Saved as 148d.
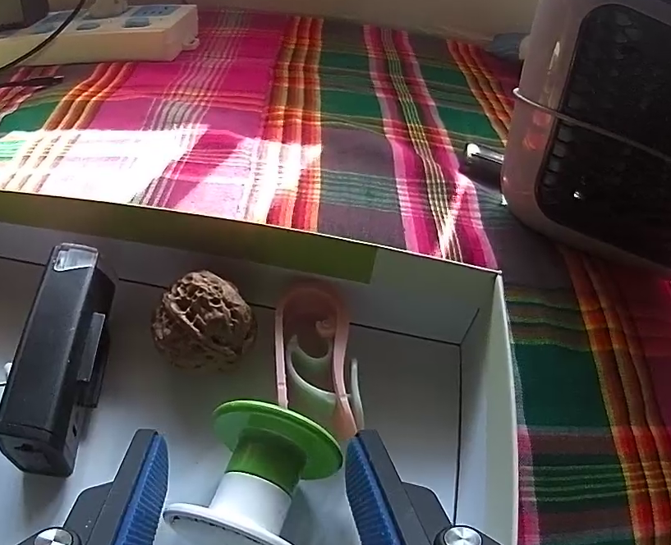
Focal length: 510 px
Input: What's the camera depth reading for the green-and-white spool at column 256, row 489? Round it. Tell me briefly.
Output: About 10 centimeters from the camera.
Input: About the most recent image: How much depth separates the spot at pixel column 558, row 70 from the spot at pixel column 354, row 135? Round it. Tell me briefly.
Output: I'd say 9 centimeters.
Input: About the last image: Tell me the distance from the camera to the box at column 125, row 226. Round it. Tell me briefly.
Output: Estimated at 15 centimeters.
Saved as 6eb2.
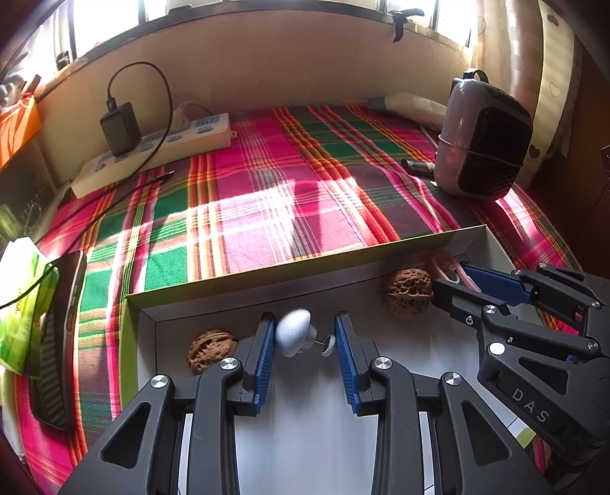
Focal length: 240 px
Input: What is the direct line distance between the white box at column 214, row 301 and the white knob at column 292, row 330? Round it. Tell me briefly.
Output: approx 5 centimeters
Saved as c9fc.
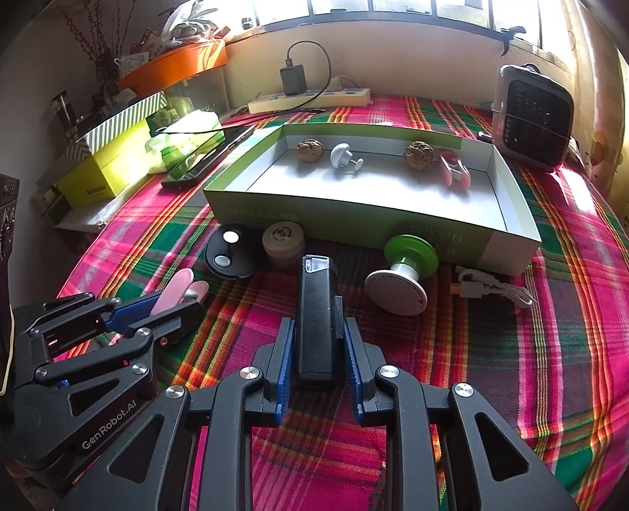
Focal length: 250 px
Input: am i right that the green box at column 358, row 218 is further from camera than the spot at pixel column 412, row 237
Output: yep
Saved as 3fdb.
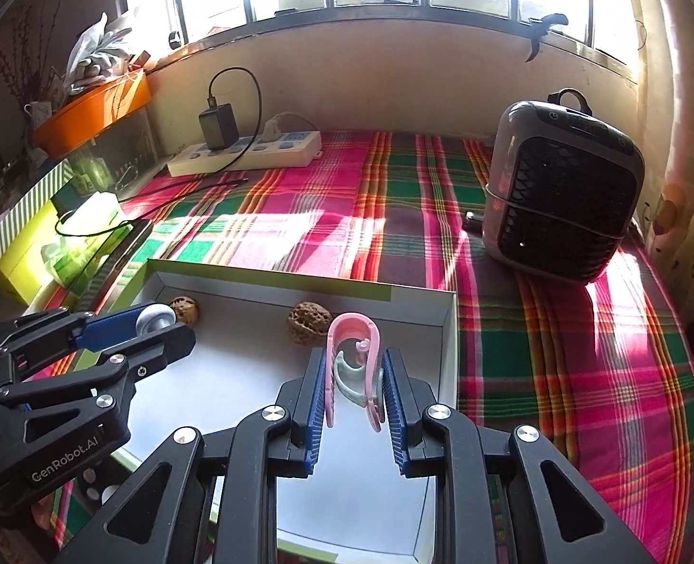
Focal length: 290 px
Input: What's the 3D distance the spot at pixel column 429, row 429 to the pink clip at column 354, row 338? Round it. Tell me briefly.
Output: Close to 6 centimeters.
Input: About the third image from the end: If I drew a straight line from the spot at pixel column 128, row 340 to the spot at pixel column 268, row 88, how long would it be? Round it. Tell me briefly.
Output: Approximately 40 centimeters.
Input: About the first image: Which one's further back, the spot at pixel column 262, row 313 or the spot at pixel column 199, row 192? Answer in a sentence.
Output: The spot at pixel column 199, row 192 is the more distant one.
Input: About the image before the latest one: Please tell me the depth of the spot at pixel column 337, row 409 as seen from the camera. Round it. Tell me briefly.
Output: It's roughly 10 centimeters from the lens.
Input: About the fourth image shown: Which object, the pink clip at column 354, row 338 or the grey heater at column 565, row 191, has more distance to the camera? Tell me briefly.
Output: The grey heater.
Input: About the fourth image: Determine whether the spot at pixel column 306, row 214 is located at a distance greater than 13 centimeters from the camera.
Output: yep
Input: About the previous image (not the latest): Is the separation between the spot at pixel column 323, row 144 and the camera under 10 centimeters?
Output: nope
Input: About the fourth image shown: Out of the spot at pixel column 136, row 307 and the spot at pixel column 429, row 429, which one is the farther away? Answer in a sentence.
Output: The farther one is the spot at pixel column 136, row 307.
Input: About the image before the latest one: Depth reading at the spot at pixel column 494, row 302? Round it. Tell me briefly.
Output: Close to 12 centimeters.
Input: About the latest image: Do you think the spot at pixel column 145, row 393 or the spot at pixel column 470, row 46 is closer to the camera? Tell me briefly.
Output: The spot at pixel column 145, row 393 is nearer.
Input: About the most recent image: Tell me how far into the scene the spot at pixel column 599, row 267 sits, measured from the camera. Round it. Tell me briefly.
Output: It's 16 centimeters away.
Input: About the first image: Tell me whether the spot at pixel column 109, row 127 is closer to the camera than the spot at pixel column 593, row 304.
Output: nope
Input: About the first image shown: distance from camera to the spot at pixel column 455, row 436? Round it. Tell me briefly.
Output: Depth: 14 centimeters.
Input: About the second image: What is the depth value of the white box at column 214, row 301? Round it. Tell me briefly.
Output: 12 centimeters from the camera.
